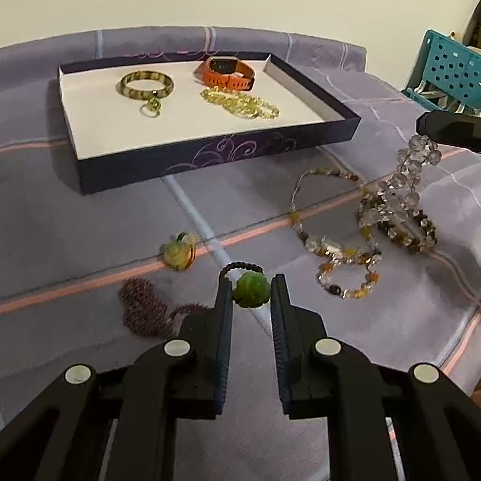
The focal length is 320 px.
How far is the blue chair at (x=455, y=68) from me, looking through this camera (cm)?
75.4cm from the camera.
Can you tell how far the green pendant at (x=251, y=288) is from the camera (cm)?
About 12.3cm from the camera.
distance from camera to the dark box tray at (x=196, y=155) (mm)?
247mm from the camera.
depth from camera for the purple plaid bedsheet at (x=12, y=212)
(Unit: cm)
The purple plaid bedsheet at (x=12, y=212) sits about 18.0cm away.
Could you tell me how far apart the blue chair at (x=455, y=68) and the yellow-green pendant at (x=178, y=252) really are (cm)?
It's about 97.6cm.
